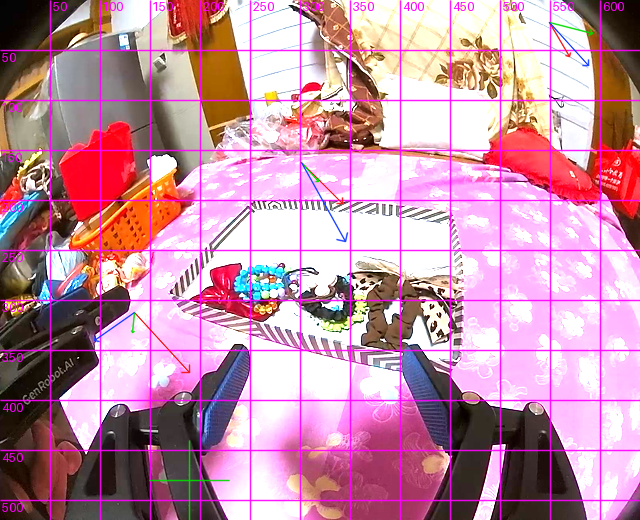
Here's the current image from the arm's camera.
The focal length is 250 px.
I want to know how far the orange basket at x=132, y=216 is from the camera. The picture puts the orange basket at x=132, y=216 at a depth of 16.5in.
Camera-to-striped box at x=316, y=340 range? The striped box at x=316, y=340 lies at roughly 8.1in from the camera.
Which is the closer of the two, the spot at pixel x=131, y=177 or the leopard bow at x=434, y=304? Depth-wise, of the spot at pixel x=131, y=177 and the leopard bow at x=434, y=304, the nearer is the leopard bow at x=434, y=304.
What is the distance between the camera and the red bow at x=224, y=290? From the viewpoint of this photo, the red bow at x=224, y=290 is 11.2in away.
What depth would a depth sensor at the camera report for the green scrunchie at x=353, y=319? From the viewpoint of this photo, the green scrunchie at x=353, y=319 is 9.5in away.
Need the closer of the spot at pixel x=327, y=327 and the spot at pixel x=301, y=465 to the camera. For the spot at pixel x=327, y=327 versus the spot at pixel x=301, y=465, closer to the camera is the spot at pixel x=301, y=465.
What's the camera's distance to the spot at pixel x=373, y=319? By my estimate, the spot at pixel x=373, y=319 is 9.2in from the camera.
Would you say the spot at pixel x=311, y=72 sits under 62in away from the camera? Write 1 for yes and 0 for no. 1
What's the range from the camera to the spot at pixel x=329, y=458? The spot at pixel x=329, y=458 sits 6.4in from the camera.
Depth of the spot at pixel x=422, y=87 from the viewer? From the lens, the spot at pixel x=422, y=87 is about 26.9in away.
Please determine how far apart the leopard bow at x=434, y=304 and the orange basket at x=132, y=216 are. A string stretched from the leopard bow at x=434, y=304 to the orange basket at x=132, y=216 would measure 23.3in.
